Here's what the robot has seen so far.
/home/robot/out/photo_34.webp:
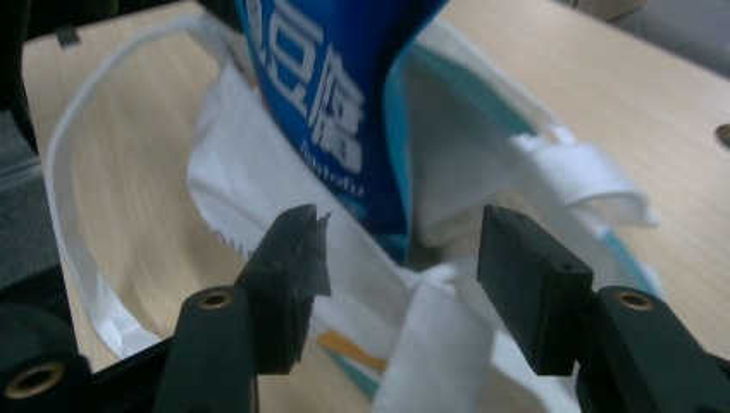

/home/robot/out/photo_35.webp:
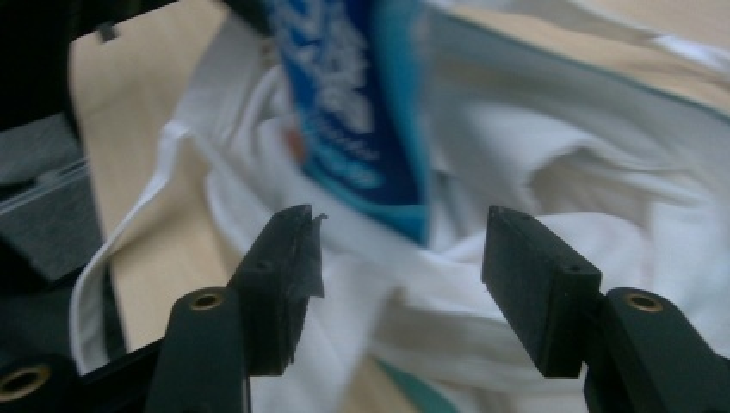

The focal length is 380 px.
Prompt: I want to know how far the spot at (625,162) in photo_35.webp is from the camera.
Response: about 25.9 centimetres

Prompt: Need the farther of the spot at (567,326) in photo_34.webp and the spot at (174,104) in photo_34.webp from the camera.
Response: the spot at (174,104) in photo_34.webp

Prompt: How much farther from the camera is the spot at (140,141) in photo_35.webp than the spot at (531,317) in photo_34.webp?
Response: 24.3 centimetres

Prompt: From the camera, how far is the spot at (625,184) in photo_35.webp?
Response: about 25.3 centimetres

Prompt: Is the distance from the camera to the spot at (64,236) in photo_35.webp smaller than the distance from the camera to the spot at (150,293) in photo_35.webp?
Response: no

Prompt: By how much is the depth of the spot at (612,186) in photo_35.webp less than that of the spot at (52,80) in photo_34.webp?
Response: 12.3 centimetres

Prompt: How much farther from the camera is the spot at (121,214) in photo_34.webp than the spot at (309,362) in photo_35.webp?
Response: 7.4 centimetres

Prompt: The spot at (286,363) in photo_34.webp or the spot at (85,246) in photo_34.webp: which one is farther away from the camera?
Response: the spot at (85,246) in photo_34.webp

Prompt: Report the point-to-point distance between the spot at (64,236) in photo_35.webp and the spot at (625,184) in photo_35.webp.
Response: about 119.5 centimetres

